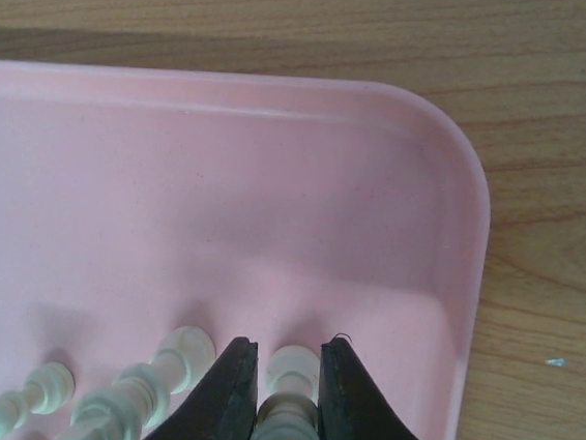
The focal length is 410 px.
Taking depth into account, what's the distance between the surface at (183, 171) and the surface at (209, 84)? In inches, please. About 1.1 in.
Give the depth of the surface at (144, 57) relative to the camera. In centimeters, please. About 13.0 cm.
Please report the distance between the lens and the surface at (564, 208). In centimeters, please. About 10.8 cm.
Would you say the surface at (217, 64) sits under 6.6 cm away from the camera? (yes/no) No.
